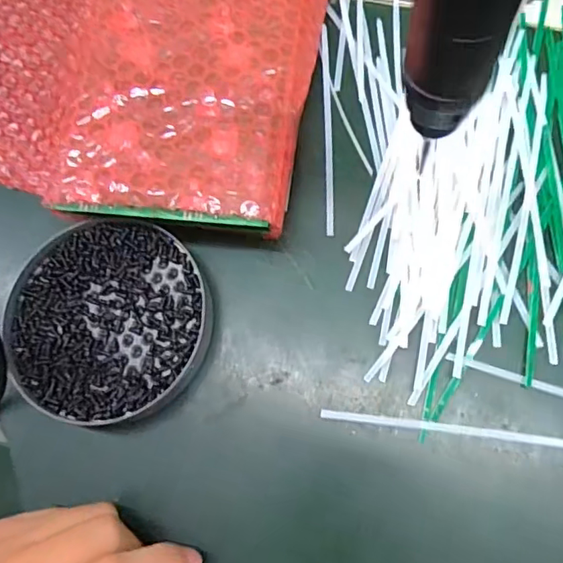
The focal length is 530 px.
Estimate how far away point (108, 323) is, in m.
0.283
